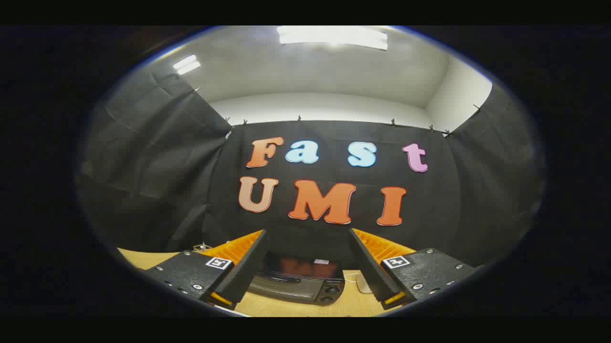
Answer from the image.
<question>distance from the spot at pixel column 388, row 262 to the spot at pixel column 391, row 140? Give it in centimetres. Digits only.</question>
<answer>101.3</answer>
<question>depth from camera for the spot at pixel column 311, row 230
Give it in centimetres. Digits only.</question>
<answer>81.8</answer>
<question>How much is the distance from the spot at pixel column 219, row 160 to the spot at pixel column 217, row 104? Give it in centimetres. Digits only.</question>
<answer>192.1</answer>
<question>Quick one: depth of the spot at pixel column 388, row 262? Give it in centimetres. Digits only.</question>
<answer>7.3</answer>
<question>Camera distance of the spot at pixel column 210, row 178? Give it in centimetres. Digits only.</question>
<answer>99.3</answer>
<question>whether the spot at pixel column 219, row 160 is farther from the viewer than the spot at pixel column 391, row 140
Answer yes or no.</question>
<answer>Yes</answer>
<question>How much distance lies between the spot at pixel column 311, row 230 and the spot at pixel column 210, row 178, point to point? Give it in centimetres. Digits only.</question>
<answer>83.1</answer>
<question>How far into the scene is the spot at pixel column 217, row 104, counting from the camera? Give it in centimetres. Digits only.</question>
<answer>209.1</answer>
